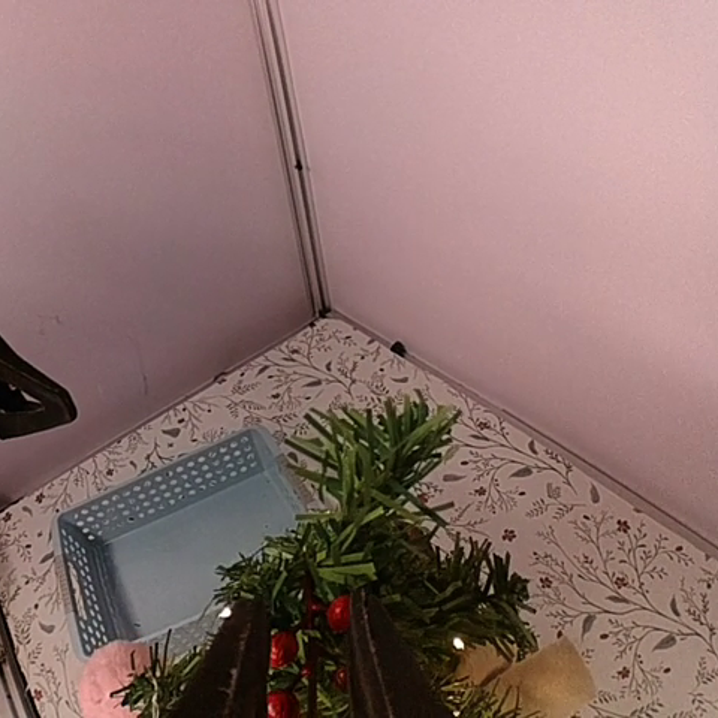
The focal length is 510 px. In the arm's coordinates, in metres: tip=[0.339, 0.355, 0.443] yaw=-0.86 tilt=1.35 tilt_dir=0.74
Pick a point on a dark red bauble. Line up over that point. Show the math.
Dark red bauble: at (337, 621)
Spot straight below the gripper: (315, 640)
Offset right in the picture ≈ 0.005 m
Offset up in the picture ≈ 0.003 m
Picture right, in the arm's axes = (cos(yaw), sin(yaw)) = (cos(-0.86), sin(-0.86)) = (0.652, -0.758)
Picture up, in the arm's axes = (-sin(yaw), cos(yaw)) = (0.758, 0.652)
Move = offset right · picture right + offset up · picture up = 0.005 · (0.652, -0.758) + 0.003 · (0.758, 0.652) = (0.006, -0.002) m
Goal = tip + move = (0.339, 0.355) + (0.006, -0.002) = (0.345, 0.353) m
Length of the move = √(0.006² + (-0.002)²) = 0.006 m
Already lined up (within 0.02 m)? 0.006 < 0.02, so yes
